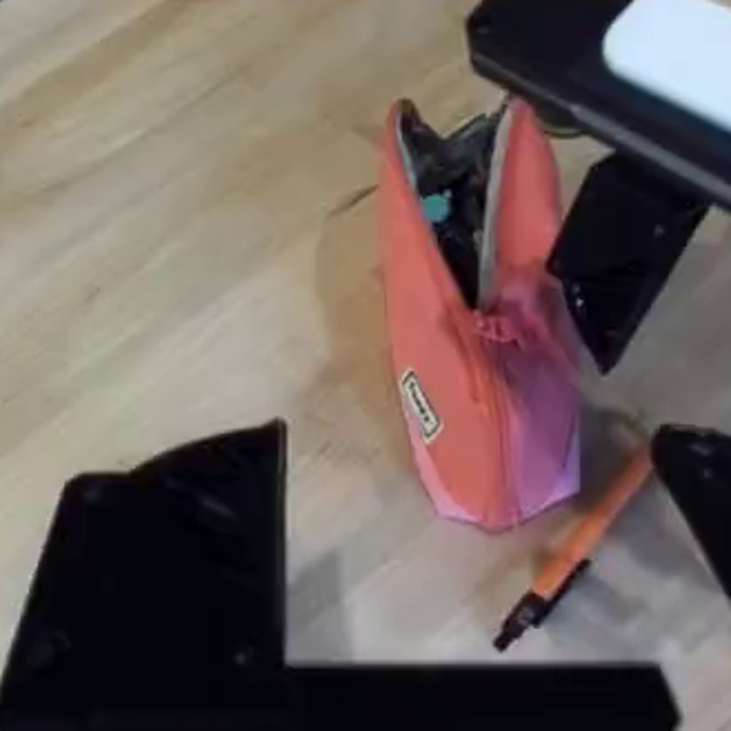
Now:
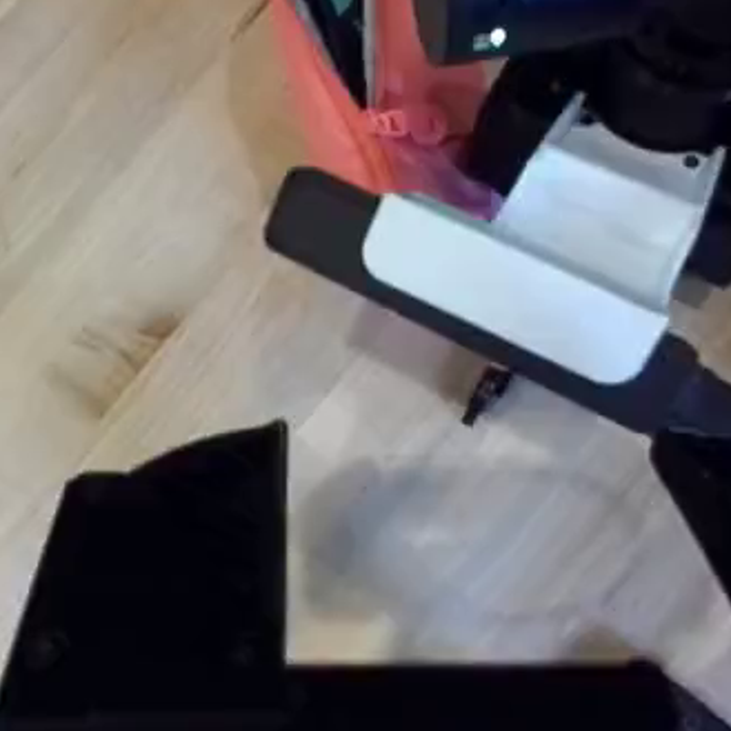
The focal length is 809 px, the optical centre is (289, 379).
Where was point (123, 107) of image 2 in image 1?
[209, 258]
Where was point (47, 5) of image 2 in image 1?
[158, 151]
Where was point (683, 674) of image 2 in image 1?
out of view
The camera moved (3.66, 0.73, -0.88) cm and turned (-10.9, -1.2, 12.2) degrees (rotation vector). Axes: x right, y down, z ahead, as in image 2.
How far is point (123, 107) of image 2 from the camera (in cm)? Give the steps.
Match in image 1: (209, 258)
Lens distortion: small
With the camera's turn undone = (209, 258) rotated by (10.9, 1.2, -12.2) degrees = (181, 115)
Shift in x = 181 - 123 = 58 px
Pixels from centre = 181 - 289 = -108 px
Depth = (focal length * move right - pixels from centre * move ahead) / shift = (809 * 3.66 - (-108) * (-0.88)) / 58 = (2960.94 - 95.04) / 58 = 2865.9 / 58 = 49.4 cm
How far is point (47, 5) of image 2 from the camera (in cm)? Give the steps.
Match in image 1: (158, 151)
Lens distortion: small
With the camera's turn undone = (158, 151) rotated by (10.9, 1.2, -12.2) degrees = (101, 10)
Shift in x = 101 - 47 = 54 px
Pixels from centre = 101 - 289 = -188 px
Depth = (focal length * move right - pixels from centre * move ahead) / shift = (809 * 3.66 - (-188) * (-0.88)) / 54 = (2960.94 - 165.44) / 54 = 2795.5 / 54 = 51.8 cm
